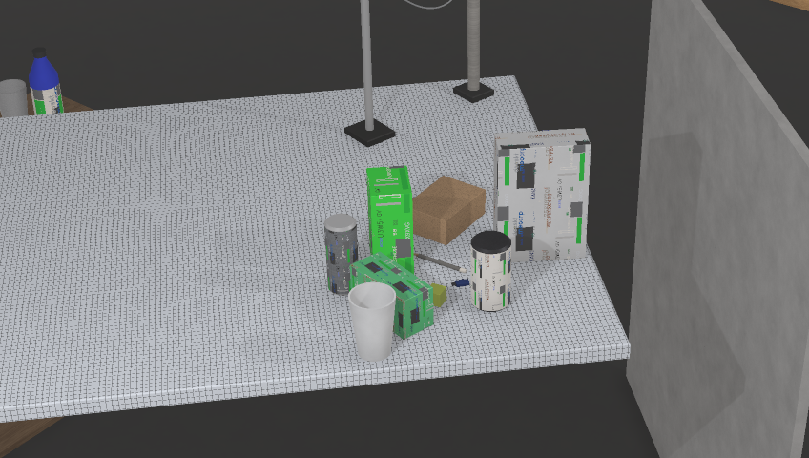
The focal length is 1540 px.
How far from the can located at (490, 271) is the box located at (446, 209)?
0.25 m
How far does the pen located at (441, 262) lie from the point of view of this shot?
2.64 m
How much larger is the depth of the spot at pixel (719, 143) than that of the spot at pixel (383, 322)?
0.46 m
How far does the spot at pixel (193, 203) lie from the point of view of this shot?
2.84 m
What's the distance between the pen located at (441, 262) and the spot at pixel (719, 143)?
0.59 m
